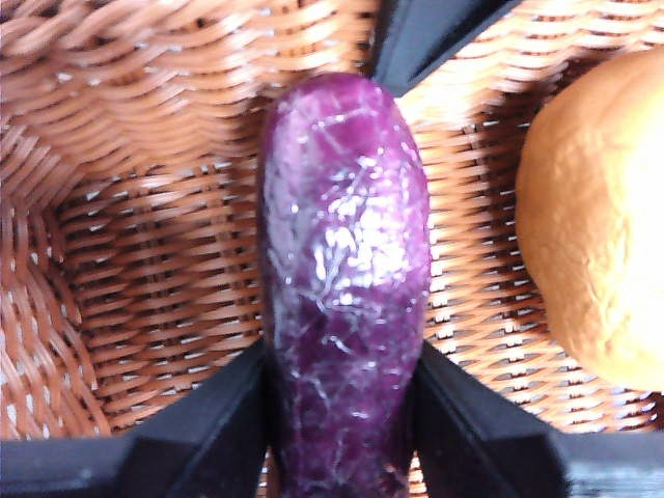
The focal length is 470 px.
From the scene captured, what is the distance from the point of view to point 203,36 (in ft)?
0.345

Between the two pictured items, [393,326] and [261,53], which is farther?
[261,53]

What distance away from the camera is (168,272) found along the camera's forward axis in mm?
157

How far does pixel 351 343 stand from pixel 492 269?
9.7 cm

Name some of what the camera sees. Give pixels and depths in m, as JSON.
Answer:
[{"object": "slim dark purple eggplant", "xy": [344, 281], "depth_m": 0.083}]

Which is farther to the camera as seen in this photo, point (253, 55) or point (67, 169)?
point (67, 169)

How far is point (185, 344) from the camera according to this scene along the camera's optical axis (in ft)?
0.523

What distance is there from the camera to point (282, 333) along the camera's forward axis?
3.40 inches

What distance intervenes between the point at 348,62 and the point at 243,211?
0.198 ft

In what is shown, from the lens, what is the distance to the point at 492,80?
0.143 metres

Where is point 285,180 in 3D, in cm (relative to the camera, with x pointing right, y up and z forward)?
(-0.9, 1.2, 8.1)

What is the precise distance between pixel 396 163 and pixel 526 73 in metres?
0.083

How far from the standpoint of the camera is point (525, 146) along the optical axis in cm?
14.1

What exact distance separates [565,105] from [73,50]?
12.2cm

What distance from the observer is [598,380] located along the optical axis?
0.566ft

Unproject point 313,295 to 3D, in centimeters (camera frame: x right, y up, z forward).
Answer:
(-0.5, -0.8, 8.3)

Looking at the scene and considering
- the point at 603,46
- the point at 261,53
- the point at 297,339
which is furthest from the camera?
the point at 603,46

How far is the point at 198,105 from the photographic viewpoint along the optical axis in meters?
0.124
